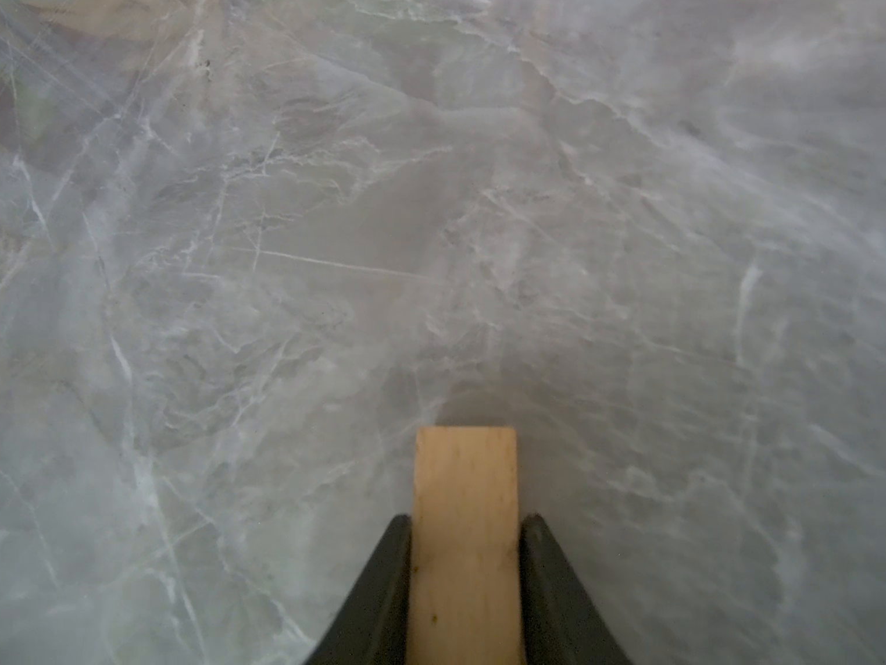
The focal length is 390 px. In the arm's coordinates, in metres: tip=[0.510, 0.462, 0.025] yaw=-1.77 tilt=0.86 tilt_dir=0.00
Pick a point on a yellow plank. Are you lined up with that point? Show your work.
Yellow plank: at (464, 598)
Going straight down, the gripper lands at: (465, 537)
Error right in the picture ≈ 0.002 m
Error up in the picture ≈ -0.010 m
Picture right, in the arm's axes = (cos(yaw), sin(yaw)) = (cos(-1.77), sin(-1.77)) = (-0.198, -0.980)
Picture up, in the arm's axes = (-sin(yaw), cos(yaw)) = (0.980, -0.198)
Move = error right × picture right + error up × picture up = 0.002 × (-0.198, -0.980) + (-0.010) × (0.980, -0.198) = (-0.010, 0.000) m
New position = tip + move = (0.510, 0.462) + (-0.010, 0.000) = (0.500, 0.462) m
Length of the move = √((-0.010)² + 0.000²) = 0.010 m
Lined up (within 0.02 m)? 0.010 < 0.02, so yes
